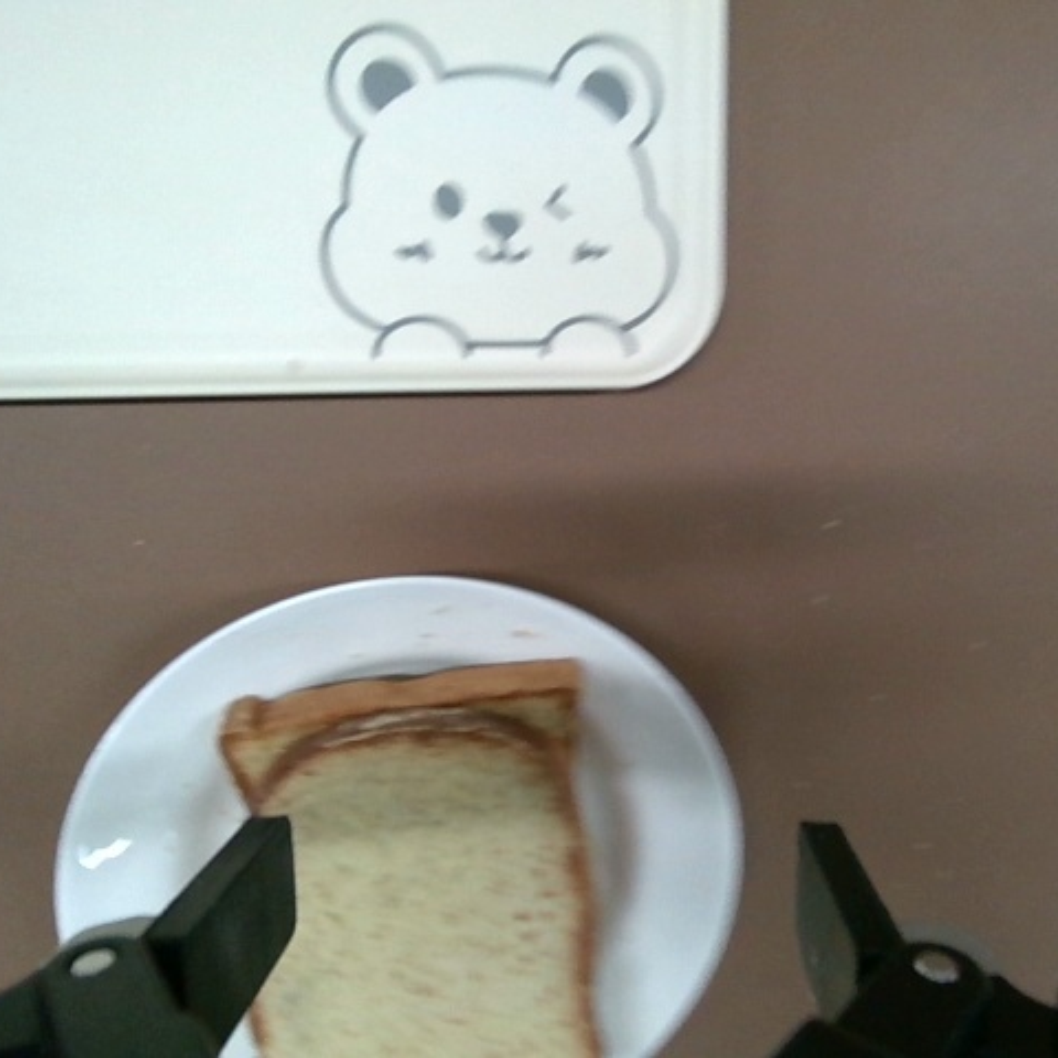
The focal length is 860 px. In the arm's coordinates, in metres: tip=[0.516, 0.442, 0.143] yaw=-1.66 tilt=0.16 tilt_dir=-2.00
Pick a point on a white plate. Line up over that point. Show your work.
White plate: pixel (660, 761)
Going straight down, the gripper lands at: (515, 650)
Error right in the picture ≈ 0.050 m
Error up in the picture ≈ -0.045 m
Picture right, in the arm's axes = (cos(yaw), sin(yaw)) = (cos(-1.66), sin(-1.66)) = (-0.089, -0.996)
Picture up, in the arm's axes = (-sin(yaw), cos(yaw)) = (0.996, -0.089)
Move = error right * picture right + error up * picture up = 0.050 * (-0.089, -0.996) + (-0.045) * (0.996, -0.089) = (-0.049, -0.046) m
Goal = tip + move = (0.516, 0.442) + (-0.049, -0.046) = (0.467, 0.396) m
Distance to move = sqrt((-0.049)^2 + (-0.046)^2) = 0.067 m
Already lined up (within 0.02 m)? 0.067 >= 0.02, so no
